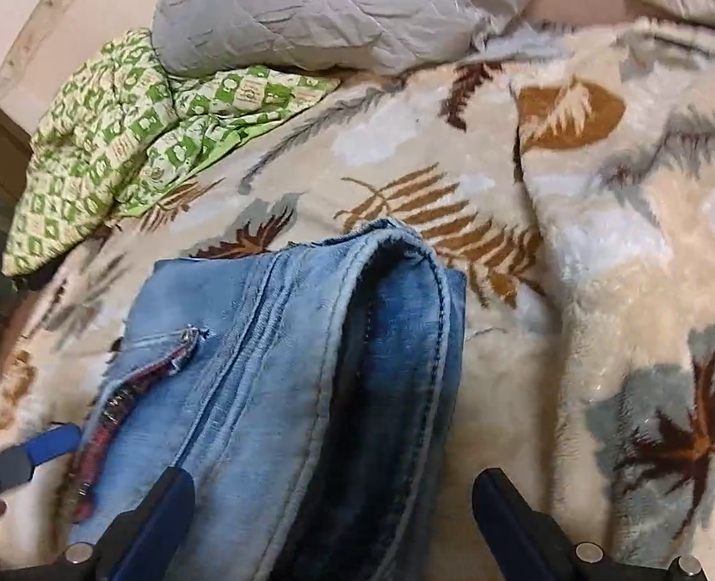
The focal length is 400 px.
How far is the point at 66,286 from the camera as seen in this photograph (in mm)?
516

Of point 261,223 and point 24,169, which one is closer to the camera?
point 261,223

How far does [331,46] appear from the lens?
15.36 inches

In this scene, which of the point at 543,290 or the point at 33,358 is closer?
the point at 543,290

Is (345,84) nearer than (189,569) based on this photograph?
No

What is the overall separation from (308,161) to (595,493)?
0.352 m

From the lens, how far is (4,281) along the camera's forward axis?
2.714ft

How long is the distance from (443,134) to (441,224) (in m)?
0.111

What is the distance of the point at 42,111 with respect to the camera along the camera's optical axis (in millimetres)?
903

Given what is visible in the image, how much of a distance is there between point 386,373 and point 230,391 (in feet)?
0.198

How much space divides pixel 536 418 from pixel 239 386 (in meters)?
0.125

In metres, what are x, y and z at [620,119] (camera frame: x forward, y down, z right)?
(0.243, -0.146, 0.209)

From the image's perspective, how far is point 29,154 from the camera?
0.902 metres

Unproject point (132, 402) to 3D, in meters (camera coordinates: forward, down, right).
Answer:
(0.159, 0.049, -0.107)

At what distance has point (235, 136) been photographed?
19.17 inches

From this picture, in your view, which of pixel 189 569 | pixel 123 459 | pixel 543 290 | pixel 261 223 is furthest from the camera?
pixel 261 223

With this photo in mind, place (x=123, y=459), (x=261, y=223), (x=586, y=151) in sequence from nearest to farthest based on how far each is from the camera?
(x=123, y=459), (x=586, y=151), (x=261, y=223)

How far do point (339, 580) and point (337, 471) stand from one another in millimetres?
40

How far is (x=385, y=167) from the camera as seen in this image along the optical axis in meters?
0.315

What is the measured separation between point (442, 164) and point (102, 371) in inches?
13.80

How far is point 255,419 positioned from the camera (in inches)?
5.05

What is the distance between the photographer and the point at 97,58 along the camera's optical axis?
57.8 cm

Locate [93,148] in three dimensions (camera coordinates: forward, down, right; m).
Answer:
(0.472, -0.234, -0.384)
